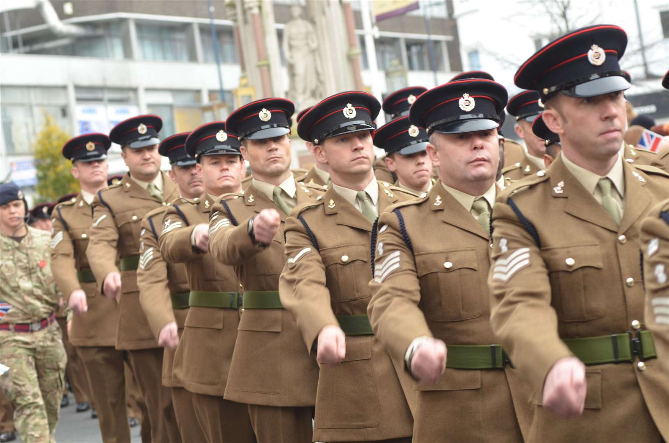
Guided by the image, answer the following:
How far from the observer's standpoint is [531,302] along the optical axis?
3.38 meters

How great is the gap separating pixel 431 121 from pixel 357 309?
3.78 ft

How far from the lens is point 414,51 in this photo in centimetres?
5928

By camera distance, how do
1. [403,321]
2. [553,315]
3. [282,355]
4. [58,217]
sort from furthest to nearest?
1. [58,217]
2. [282,355]
3. [403,321]
4. [553,315]

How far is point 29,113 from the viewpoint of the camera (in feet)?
142

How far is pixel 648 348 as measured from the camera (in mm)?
3455

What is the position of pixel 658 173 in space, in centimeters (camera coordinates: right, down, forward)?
(126, -19, 374)

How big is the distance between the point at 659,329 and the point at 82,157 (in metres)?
8.06

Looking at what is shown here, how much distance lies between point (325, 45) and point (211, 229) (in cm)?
2064

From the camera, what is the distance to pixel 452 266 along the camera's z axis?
4.30 metres

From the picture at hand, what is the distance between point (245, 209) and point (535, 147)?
2.62 m

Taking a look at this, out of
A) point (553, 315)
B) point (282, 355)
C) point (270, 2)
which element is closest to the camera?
point (553, 315)

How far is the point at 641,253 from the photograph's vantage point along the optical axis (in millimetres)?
3465

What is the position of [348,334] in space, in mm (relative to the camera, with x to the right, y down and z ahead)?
(73, 606, 5176)

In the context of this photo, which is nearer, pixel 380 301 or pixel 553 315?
pixel 553 315

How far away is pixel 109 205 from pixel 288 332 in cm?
356

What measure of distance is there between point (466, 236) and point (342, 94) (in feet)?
5.06

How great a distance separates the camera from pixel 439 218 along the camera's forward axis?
4.45 meters

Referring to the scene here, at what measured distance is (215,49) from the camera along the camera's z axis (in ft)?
141

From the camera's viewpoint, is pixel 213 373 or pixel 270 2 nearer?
pixel 213 373

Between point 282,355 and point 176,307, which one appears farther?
point 176,307

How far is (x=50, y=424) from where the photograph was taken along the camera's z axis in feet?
31.1

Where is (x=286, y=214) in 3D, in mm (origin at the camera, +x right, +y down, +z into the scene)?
(-306, -45, 6094)
